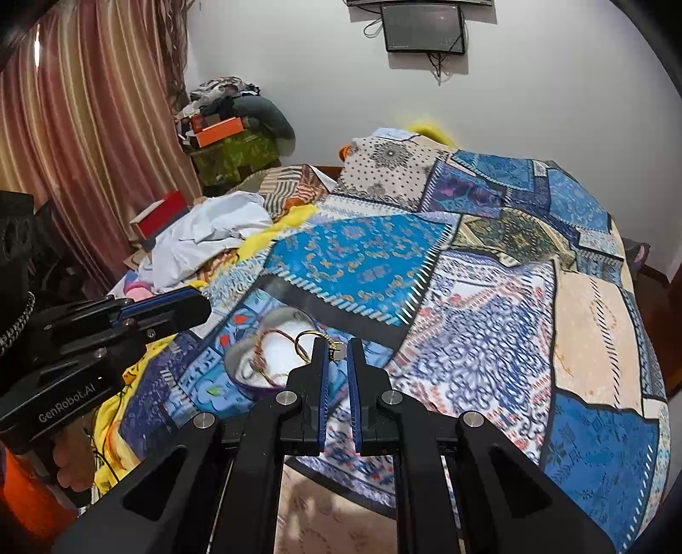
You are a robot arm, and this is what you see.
I need the actual distance from pixel column 526, row 160 to pixel column 329, row 293, not the on-screen one. [cm] Format: JSON
=> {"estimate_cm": 76.8}
Tell me the distance from the viewpoint to pixel column 286, row 503. [cm] Format: JSON
=> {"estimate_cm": 12.8}
camera to pixel column 396, row 193 distance pls
[cm] Format: JSON
=> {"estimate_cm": 56.1}
By what amount is pixel column 526, row 160 deeper than pixel column 534, row 268? [cm] Format: JSON
=> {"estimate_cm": 33.9}
Seen from the camera, which is farther off, pixel column 329, row 293 or pixel column 185, row 93? Format: JSON
=> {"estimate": "pixel column 185, row 93"}
